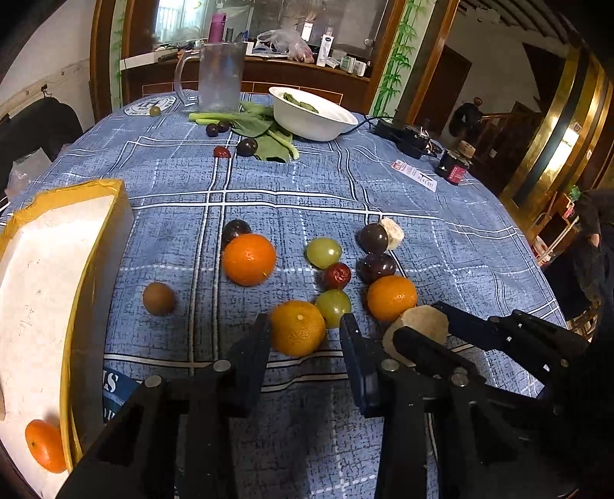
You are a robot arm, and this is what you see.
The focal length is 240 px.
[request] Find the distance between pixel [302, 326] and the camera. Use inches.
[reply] 4.8
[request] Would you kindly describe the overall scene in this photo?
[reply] A black gripper reaches over a table covered with a blue cloth patterned with white lines, where various round, fruit-like items are scattered. A yellow-edged box with a pale inside sits on the left, and a clear mug and some leafy greens are toward the back. Beyond the table is an indoor room with a cluttered counter and wooden trim.
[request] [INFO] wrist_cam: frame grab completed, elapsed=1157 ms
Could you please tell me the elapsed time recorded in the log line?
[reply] 1157 ms
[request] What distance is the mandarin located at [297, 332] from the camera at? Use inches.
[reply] 4.7
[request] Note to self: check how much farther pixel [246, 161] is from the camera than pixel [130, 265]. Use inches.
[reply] 3.9
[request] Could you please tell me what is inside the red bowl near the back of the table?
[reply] The bowl near the back of the table is actually white, and it has some green leaves in it.
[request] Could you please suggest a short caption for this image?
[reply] A black robotic gripper hovers over scattered fruit on a blue patterned tablecloth.
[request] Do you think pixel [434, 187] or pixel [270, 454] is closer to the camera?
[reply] pixel [270, 454]
